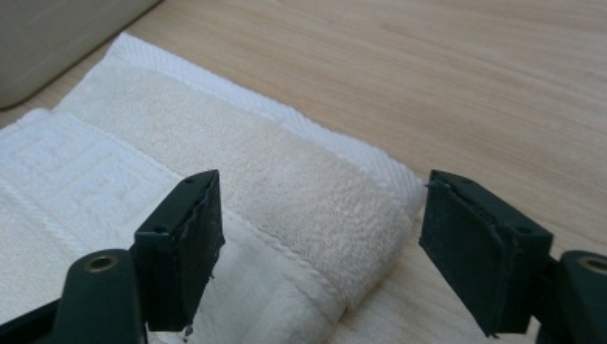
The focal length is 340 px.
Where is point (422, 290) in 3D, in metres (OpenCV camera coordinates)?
(0.046, 0.045, 0.131)

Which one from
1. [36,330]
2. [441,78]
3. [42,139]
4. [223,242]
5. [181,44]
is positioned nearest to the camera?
[36,330]

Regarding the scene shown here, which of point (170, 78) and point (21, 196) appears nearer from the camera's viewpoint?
point (21, 196)

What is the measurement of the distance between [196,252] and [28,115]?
14.6cm

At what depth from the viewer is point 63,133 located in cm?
14.8

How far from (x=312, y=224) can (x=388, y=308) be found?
0.048 m

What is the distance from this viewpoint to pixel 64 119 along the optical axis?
0.155m

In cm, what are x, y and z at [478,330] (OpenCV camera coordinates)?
(6.2, 5.6, 12.1)

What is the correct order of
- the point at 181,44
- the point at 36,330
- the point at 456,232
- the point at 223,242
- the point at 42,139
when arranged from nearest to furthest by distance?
the point at 36,330 < the point at 456,232 < the point at 223,242 < the point at 42,139 < the point at 181,44

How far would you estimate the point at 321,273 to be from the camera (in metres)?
0.105

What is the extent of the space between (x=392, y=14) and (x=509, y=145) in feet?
0.403

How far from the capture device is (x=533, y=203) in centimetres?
14.6

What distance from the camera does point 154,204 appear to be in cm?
12.2

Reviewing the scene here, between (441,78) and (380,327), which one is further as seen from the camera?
(441,78)

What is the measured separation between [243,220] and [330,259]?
1.26 inches

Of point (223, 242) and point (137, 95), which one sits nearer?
point (223, 242)

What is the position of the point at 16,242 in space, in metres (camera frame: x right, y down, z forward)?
(-0.102, 0.025, 0.116)

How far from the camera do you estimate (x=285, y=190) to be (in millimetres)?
118

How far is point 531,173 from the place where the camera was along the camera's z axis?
153 millimetres

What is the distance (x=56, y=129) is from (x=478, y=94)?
210 millimetres

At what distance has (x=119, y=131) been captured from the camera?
14.5cm

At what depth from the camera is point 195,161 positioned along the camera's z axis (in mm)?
131

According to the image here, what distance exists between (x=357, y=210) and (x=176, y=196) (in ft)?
0.201
